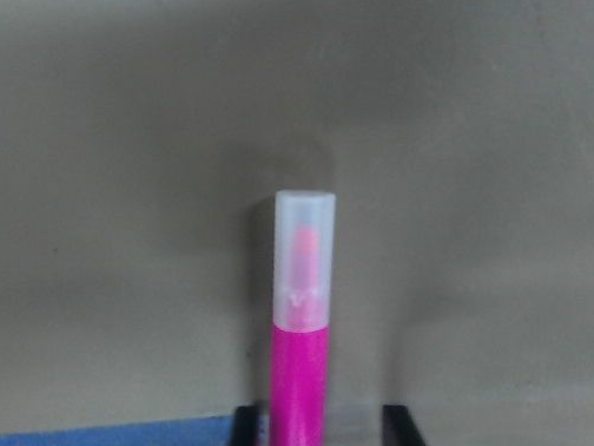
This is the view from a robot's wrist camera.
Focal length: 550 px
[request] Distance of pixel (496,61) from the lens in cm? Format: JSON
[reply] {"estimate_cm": 15.2}
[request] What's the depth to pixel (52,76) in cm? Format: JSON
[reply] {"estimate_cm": 15.1}
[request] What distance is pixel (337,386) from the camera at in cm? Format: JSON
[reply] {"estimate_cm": 17.0}
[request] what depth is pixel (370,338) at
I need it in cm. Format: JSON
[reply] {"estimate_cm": 16.7}
